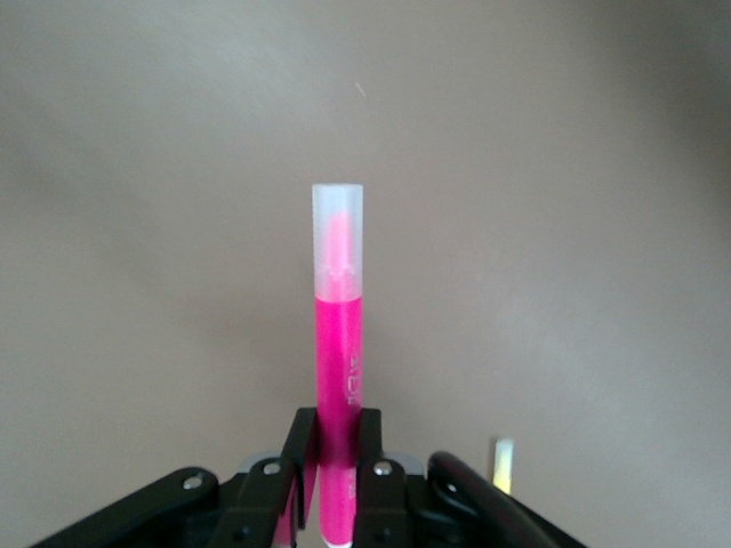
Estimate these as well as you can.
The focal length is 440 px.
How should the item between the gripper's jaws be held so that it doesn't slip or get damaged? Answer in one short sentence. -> Grip it firmly but gently around its solid barrel, not by its cap.
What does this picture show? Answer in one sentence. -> A black two-fingered gripper holds a bright pink pen or marker with a translucent cap against a plain grayish-beige surface, with the tip of a yellow and whitish object partly visible behind the gripper.
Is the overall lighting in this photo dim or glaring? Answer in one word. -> Dim
Tell which is farther away: the spot at pixel <642, 119> or the magenta-pink pen @ <338, 343>. -> spot at pixel <642, 119>
